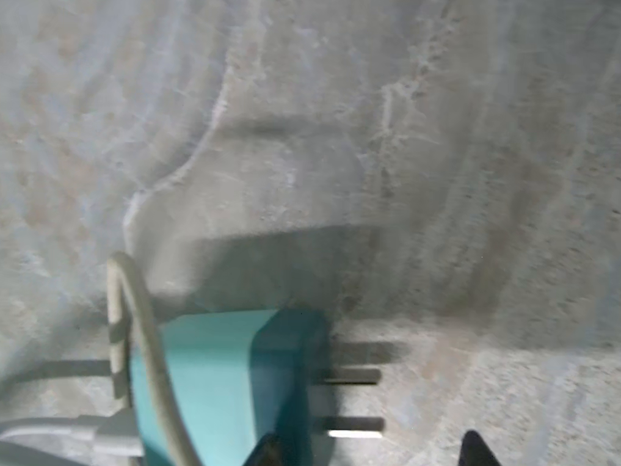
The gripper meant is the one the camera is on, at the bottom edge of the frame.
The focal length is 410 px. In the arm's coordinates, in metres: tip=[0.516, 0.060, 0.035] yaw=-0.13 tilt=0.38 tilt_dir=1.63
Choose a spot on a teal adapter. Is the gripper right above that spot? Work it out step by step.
Teal adapter: at (255, 381)
Going straight down, the gripper lands at: (371, 399)
Error right in the image ≈ -0.024 m
Error up in the image ≈ 0.018 m
Image right, in the arm's axes = (cos(yaw), sin(yaw)) = (cos(-0.13), sin(-0.13)) = (0.992, -0.130)
Image up, in the arm's axes = (-sin(yaw), cos(yaw)) = (0.130, 0.992)
Move = error right × image right + error up × image up = -0.024 × (0.992, -0.130) + 0.018 × (0.130, 0.992) = (-0.021, 0.021) m
Goal = tip + move = (0.516, 0.060) + (-0.021, 0.021) = (0.495, 0.081) m
Distance to move = √((-0.021)² + 0.021²) = 0.030 m
Lined up (within 0.02 m)? 0.030 ≥ 0.02, so no
